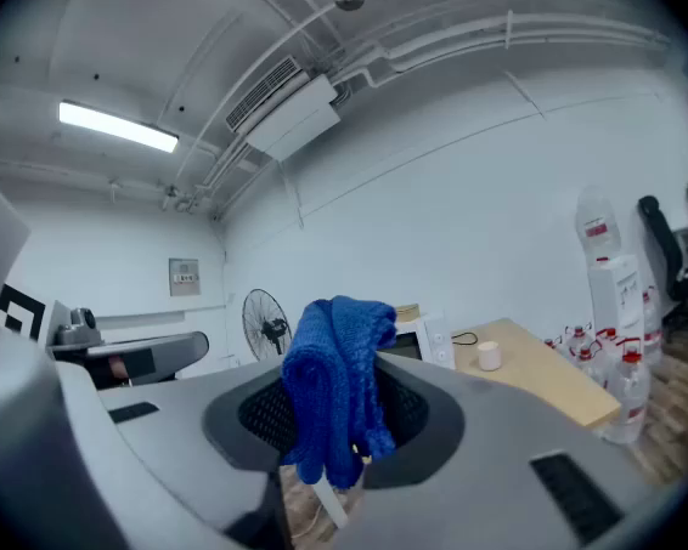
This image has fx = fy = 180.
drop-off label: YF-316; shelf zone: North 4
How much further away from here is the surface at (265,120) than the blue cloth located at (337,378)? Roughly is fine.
approximately 1.3 metres
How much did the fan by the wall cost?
Can't tell from the photo.
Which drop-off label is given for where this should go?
The drop-off label is YF-316.
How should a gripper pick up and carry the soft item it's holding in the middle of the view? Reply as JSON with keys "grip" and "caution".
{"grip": "Pinch it firmly through the folded layers near the middle", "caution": "Keep the hanging ends from snagging on nearby things"}
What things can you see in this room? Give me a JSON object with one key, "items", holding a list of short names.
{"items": ["blue cloth", "gripper", "fan", "white microwave", "wooden table", "cup", "plastic bottles", "ceiling light", "air conditioning unit", "pipes"]}
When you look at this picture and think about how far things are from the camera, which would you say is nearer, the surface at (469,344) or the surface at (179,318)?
the surface at (469,344)
